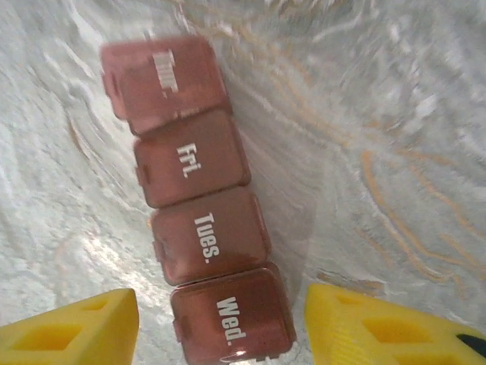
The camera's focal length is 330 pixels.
The camera's distance to the containers comes out to 11.7 cm.
Taking its longest dimension, the containers measure about 4.0 cm.
A grasp on the containers requires a jaw opening of about 2.8 cm.
